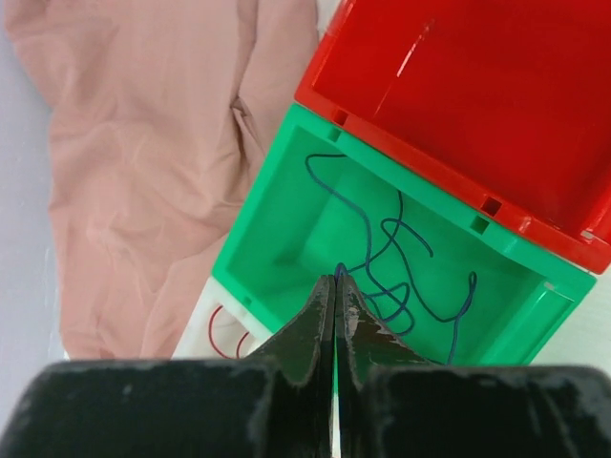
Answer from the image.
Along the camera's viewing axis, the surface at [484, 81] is 25 cm out.
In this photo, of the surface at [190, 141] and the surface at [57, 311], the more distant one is the surface at [57, 311].
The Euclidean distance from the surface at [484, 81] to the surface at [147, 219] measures 31 cm.
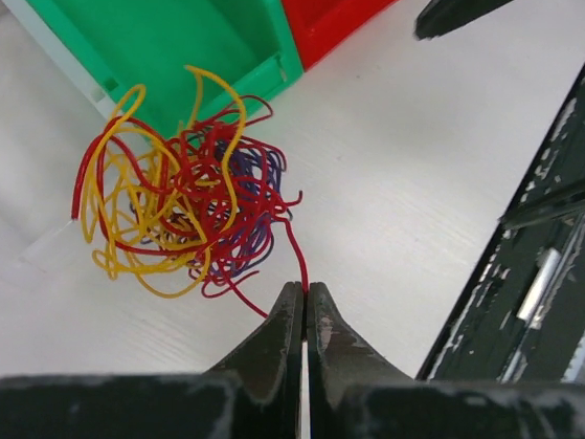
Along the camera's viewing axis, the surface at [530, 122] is 40 cm out.
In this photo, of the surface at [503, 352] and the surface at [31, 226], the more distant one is the surface at [503, 352].
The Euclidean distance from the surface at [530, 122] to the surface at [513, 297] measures 16 cm.
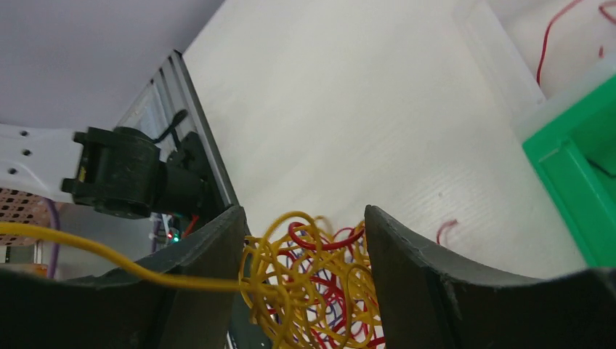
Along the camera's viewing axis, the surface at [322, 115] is 34 cm out.
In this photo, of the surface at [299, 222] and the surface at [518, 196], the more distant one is the surface at [299, 222].
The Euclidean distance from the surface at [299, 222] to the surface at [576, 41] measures 26 cm.
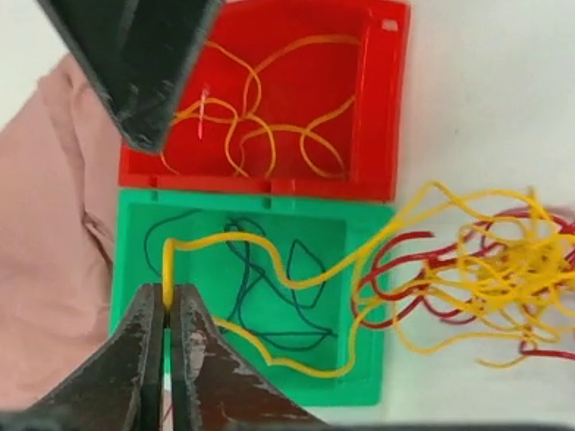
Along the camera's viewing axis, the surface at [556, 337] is 37 cm out.
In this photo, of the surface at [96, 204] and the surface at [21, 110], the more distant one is the surface at [21, 110].
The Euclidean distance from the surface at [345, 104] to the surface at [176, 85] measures 22 cm.
